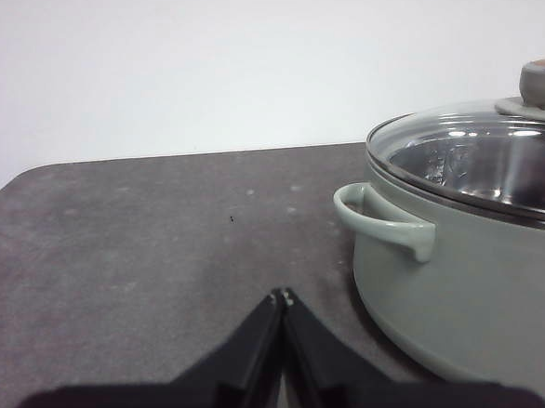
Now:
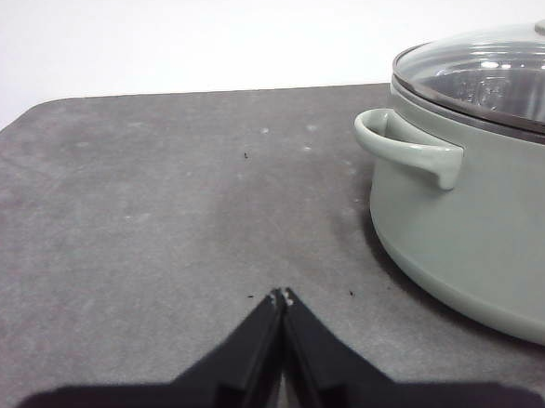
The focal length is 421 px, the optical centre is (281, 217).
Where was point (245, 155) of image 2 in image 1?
[230, 218]
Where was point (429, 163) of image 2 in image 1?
[404, 238]
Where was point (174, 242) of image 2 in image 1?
[160, 312]
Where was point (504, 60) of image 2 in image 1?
[471, 129]
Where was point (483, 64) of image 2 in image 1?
[451, 133]
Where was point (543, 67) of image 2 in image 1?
[508, 134]
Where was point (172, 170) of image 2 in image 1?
[159, 236]
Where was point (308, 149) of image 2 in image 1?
[293, 210]
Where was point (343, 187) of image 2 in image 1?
[327, 248]
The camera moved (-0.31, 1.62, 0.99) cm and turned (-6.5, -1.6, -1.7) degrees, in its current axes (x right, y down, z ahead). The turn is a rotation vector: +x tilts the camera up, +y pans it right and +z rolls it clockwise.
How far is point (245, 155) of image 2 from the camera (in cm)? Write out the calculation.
Same point in image 1: (230, 218)
Lens distortion: small
With the camera's turn undone = (230, 218) rotated by (6.5, 1.6, 1.7) degrees = (242, 169)
Disparity in y = 169 - 155 = 14 px
Pixels from centre = 169 - 217 = -48 px
Depth = (focal length * move down - pixels from centre * move ahead) / disparity = (421 * 1.62 - (-48) * 0.99) / 14 = (682.02 - (-47.52)) / 14 = 729.54 / 14 = 52.1 cm
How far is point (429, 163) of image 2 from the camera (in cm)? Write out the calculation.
Same point in image 1: (404, 238)
Lens distortion: small
With the camera's turn undone = (404, 238) rotated by (6.5, 1.6, 1.7) degrees = (417, 194)
Disparity in y = 194 - 163 = 31 px
Pixels from centre = 194 - 217 = -23 px
Depth = (focal length * move down - pixels from centre * move ahead) / disparity = (421 * 1.62 - (-23) * 0.99) / 31 = (682.02 - (-22.77)) / 31 = 704.79 / 31 = 22.7 cm
